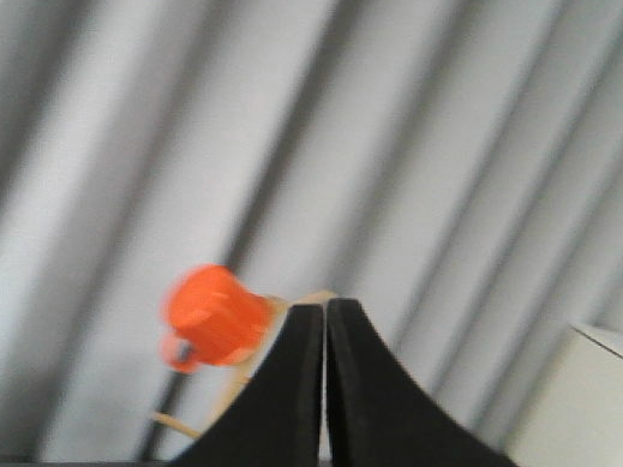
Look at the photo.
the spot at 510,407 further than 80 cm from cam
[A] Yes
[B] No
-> A
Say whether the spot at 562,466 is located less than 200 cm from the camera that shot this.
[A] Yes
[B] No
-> A
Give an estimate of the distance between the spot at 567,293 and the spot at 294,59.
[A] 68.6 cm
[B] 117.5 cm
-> A
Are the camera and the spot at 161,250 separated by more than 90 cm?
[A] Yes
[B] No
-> B
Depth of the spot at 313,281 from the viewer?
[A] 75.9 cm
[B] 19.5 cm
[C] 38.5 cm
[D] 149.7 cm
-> A
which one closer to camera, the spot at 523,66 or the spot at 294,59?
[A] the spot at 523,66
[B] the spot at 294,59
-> B
